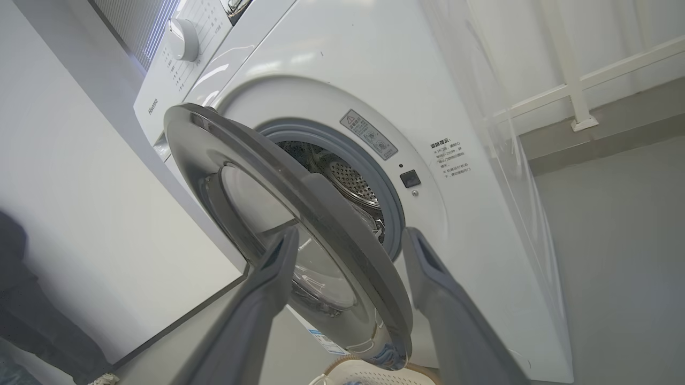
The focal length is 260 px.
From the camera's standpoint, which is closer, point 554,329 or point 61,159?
point 554,329

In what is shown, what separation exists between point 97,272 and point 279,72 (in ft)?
6.274

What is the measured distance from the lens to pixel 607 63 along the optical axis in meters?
0.726

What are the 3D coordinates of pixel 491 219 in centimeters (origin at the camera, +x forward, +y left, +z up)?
(28.9, -16.7, -3.0)

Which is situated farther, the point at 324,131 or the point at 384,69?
the point at 324,131

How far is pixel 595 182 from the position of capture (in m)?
0.718

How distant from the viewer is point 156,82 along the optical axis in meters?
0.434

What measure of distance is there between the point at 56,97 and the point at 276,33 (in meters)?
1.692

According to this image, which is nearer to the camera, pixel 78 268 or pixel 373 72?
pixel 373 72

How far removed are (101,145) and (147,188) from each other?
31.1 centimetres

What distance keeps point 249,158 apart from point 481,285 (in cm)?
33.5

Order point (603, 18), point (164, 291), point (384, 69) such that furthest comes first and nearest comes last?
point (164, 291)
point (603, 18)
point (384, 69)

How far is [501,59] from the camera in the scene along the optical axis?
83.3 centimetres

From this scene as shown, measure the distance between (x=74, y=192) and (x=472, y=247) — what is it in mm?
1919

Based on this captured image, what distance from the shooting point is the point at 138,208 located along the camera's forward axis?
4.735ft

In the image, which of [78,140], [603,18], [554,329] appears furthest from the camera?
[78,140]

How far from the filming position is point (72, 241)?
56.69 inches

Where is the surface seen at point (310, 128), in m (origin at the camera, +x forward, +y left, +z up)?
(0.348, 0.040, 0.085)

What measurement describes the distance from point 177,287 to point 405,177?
1.776 metres

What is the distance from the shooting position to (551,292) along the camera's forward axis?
353mm

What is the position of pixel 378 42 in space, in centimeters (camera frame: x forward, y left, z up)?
(24.2, -3.5, 14.0)

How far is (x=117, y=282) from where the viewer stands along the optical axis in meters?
1.532

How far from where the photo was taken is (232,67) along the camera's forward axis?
0.337 metres
